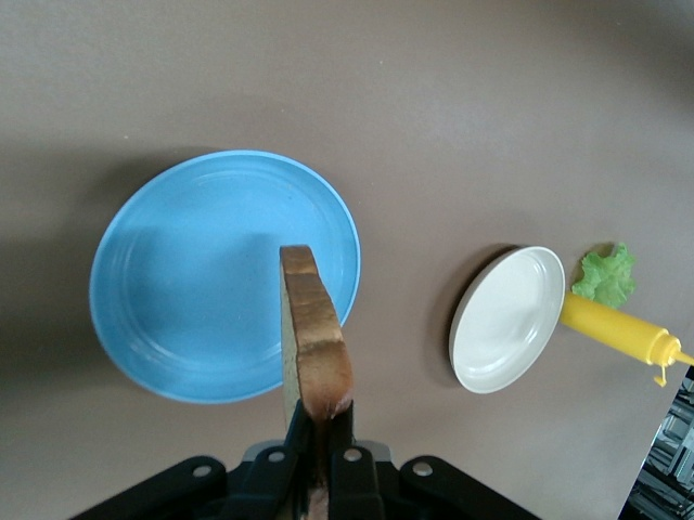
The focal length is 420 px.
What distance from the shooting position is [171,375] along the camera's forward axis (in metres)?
0.315

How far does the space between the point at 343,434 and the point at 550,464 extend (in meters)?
0.855

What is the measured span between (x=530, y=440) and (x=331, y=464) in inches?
29.21

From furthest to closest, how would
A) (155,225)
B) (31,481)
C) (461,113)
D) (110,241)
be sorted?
(461,113) → (31,481) → (155,225) → (110,241)

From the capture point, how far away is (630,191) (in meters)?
0.628

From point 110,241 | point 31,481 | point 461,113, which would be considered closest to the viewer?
point 110,241

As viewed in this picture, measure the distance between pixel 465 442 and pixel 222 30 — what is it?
0.593 m

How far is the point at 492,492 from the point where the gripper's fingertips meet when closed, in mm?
78

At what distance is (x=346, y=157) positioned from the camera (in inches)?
13.97

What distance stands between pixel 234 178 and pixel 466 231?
0.882 ft

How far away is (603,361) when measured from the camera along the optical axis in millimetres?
786

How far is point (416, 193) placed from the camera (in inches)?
16.11

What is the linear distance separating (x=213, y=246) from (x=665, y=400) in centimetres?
125.7

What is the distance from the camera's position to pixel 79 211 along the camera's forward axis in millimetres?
266

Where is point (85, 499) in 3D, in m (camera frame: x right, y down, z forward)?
(-0.210, 0.186, 0.330)

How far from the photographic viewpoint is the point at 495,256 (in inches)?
19.95

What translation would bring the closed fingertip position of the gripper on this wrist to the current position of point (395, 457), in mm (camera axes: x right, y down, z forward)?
(67, 184, 369)

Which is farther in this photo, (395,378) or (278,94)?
(395,378)

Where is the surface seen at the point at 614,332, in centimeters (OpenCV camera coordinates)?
(34.9, 8.9, 55.2)

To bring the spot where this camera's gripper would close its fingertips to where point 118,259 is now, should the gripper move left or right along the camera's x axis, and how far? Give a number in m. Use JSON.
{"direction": "left", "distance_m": 0.141}

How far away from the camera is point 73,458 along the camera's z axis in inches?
12.36

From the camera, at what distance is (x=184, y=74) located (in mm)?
272

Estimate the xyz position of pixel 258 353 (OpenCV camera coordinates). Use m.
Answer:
(-0.078, 0.076, 0.358)

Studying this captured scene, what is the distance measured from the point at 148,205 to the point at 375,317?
0.804 ft

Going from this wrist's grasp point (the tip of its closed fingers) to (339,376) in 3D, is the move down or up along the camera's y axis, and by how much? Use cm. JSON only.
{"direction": "up", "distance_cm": 2.4}

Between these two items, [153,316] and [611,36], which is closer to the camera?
[153,316]

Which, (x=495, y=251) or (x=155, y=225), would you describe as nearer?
(x=155, y=225)
